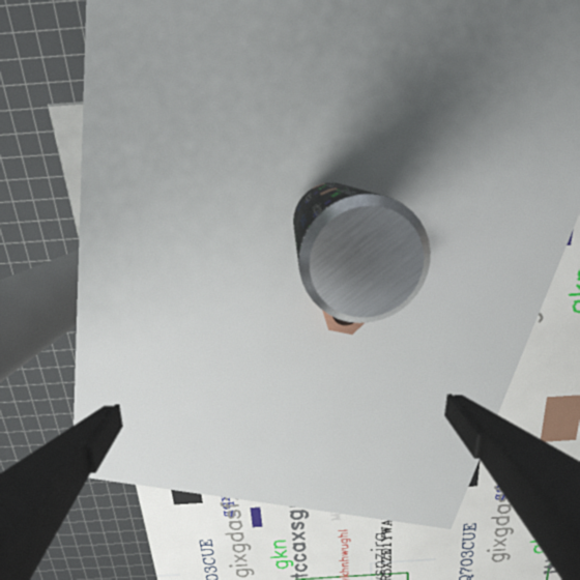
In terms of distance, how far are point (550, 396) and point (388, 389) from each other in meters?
0.137

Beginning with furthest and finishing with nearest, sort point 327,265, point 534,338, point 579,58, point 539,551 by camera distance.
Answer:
point 539,551, point 534,338, point 579,58, point 327,265

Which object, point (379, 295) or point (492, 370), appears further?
point (492, 370)

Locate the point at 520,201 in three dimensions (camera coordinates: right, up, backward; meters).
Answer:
(0.165, 0.063, -0.277)

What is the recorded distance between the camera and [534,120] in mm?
261

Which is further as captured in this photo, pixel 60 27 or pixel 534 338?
pixel 60 27

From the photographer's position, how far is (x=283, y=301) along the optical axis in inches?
11.74

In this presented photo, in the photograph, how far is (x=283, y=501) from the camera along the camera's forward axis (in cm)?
35.6

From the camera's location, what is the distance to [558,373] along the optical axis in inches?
12.61

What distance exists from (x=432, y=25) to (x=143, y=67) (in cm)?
18.6

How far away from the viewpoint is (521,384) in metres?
0.323

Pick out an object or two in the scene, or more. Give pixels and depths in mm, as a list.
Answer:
- can [359,252]: 151 mm

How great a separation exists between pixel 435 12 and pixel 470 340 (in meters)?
0.230

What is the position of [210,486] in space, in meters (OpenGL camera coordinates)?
(-0.072, -0.177, -0.350)

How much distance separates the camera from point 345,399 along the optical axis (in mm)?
325

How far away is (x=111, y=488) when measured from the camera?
4.112 ft

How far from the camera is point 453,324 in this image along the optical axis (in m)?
0.305

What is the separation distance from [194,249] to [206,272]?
0.020 metres
